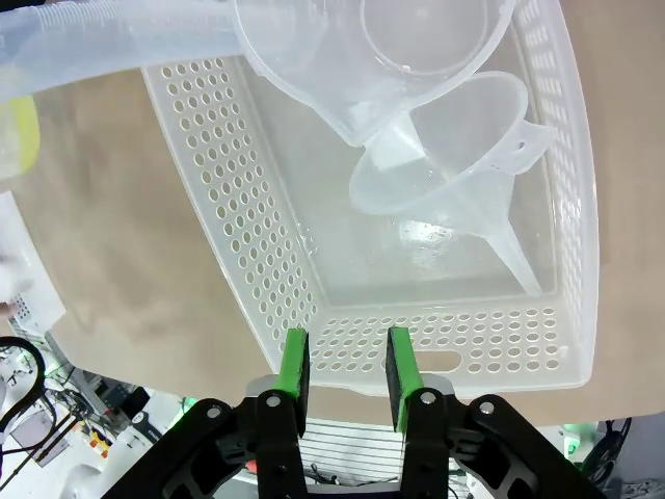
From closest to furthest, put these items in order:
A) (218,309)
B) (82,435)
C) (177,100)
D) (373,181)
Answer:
(177,100), (373,181), (218,309), (82,435)

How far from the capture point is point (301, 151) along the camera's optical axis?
0.261 m

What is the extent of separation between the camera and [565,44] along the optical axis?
0.112 meters

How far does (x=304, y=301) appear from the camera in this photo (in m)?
0.297

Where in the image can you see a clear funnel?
(469, 176)

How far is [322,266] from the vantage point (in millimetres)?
303

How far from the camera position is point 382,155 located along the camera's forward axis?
0.239 metres

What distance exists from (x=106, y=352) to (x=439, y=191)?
66.6 cm

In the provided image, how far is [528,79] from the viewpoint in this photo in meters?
0.181

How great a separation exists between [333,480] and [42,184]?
2.722 ft

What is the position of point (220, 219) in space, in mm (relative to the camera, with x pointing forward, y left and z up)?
(231, 73, 22)

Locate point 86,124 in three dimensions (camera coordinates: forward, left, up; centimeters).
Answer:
(33.8, 28.0, 14.7)

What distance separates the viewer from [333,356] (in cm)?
26.9

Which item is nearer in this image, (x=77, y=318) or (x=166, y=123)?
(x=166, y=123)

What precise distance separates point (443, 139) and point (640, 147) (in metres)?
0.129

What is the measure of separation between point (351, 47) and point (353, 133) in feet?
0.190

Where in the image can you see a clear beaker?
(416,52)

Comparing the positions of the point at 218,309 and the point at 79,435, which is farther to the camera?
the point at 79,435

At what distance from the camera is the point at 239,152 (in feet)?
0.809
